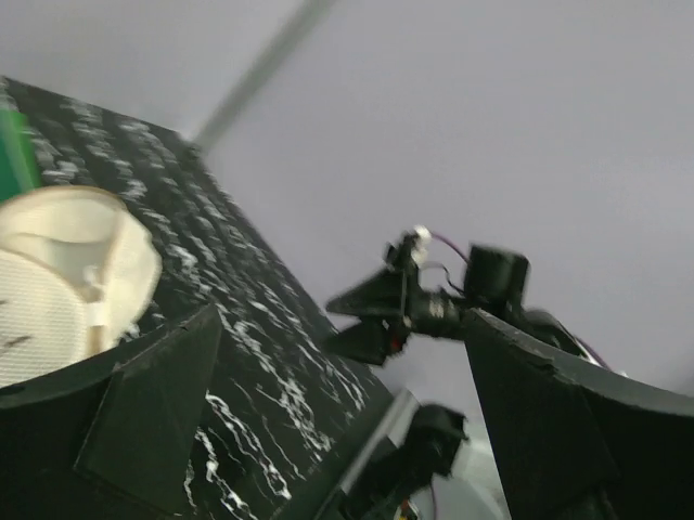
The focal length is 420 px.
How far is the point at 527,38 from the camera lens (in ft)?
2.451

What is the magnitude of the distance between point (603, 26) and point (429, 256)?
0.487 meters

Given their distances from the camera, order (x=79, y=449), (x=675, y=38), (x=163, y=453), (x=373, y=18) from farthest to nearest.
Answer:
1. (x=373, y=18)
2. (x=675, y=38)
3. (x=163, y=453)
4. (x=79, y=449)

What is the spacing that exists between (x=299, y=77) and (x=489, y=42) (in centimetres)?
38.9

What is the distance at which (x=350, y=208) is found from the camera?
0.889 meters

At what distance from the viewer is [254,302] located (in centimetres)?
68.2

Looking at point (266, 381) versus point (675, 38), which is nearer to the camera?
point (266, 381)

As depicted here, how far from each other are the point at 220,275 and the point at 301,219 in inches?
11.91

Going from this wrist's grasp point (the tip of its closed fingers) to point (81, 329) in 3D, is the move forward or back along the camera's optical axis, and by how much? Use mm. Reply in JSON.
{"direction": "forward", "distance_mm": 227}

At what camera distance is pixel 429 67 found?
2.666 ft

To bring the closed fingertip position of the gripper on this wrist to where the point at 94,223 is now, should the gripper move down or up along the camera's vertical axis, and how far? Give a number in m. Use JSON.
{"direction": "up", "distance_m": 0.061}

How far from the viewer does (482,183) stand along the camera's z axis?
2.606ft

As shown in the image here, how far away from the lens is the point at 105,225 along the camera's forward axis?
427 mm

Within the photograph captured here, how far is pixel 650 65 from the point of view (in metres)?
0.682

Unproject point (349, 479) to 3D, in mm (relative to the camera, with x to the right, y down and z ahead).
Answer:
(2, 283, 552)

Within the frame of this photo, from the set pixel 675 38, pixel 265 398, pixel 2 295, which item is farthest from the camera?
pixel 675 38

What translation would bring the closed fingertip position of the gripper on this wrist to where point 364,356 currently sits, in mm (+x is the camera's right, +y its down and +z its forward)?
(22, 95, 371)

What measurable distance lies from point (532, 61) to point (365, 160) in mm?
352

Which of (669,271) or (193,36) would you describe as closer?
(669,271)

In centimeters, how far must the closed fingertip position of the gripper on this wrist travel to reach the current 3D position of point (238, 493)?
35.5

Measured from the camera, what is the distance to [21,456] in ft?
0.198

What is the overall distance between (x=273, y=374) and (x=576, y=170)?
612 millimetres

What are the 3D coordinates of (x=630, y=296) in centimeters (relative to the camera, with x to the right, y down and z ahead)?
(48.7, 5.6, 72.2)

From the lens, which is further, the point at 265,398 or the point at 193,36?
the point at 193,36

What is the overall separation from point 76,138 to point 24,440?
710mm

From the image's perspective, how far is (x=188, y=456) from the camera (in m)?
0.124

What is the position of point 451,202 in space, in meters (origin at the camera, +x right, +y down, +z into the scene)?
(0.199, -0.120, 0.818)
